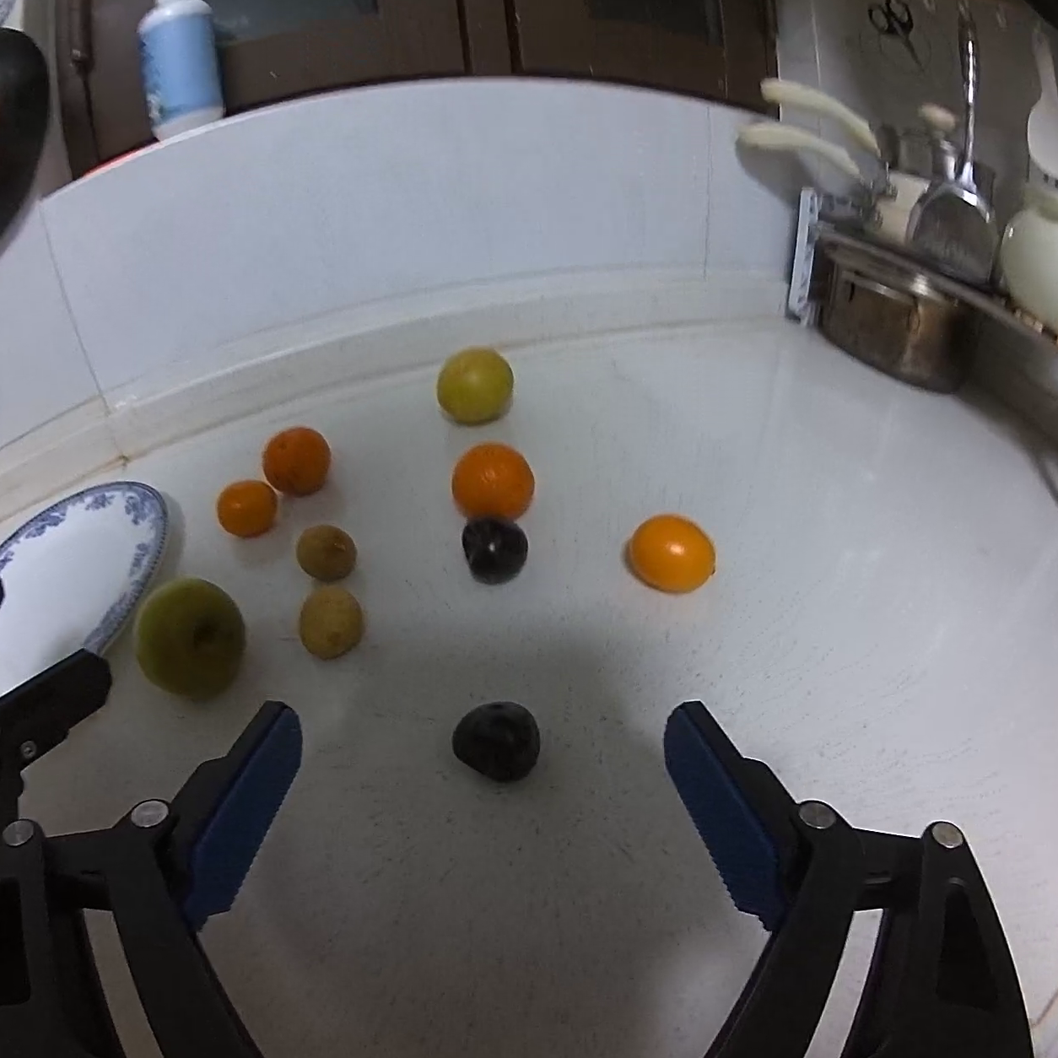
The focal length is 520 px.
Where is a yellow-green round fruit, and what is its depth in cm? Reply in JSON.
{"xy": [477, 376], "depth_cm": 30.8}
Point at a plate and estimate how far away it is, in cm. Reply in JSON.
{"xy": [74, 570], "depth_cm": 26.0}
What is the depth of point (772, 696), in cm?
17.6
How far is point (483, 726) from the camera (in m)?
0.16
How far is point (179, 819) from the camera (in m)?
0.07
